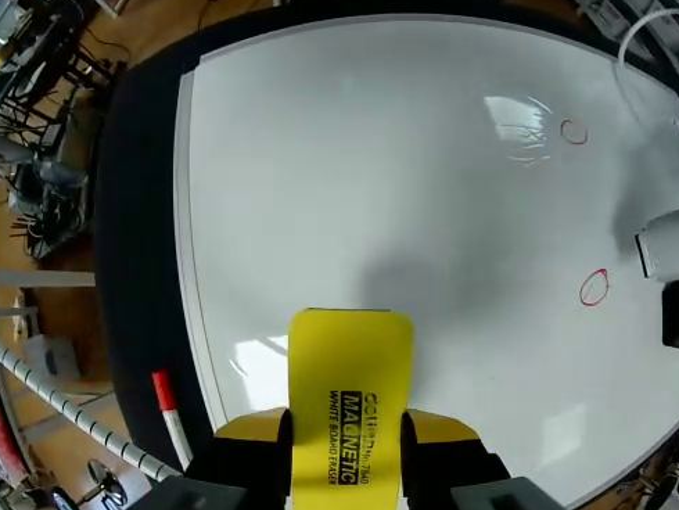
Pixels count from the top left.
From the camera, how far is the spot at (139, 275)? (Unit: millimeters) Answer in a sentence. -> The camera sees the spot at (139, 275) at a depth of 228 mm.
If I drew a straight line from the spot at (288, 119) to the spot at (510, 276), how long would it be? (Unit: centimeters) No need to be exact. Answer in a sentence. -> The direct distance between the spot at (288, 119) and the spot at (510, 276) works out to 22 cm.
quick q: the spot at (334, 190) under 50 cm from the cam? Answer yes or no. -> yes
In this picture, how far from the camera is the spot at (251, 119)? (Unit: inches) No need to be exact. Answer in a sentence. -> In this image, the depth of the spot at (251, 119) is roughly 9 in.
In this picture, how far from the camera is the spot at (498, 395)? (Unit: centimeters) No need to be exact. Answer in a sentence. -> In camera coordinates, the spot at (498, 395) has a depth of 19 cm.
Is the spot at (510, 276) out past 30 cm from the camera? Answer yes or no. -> no
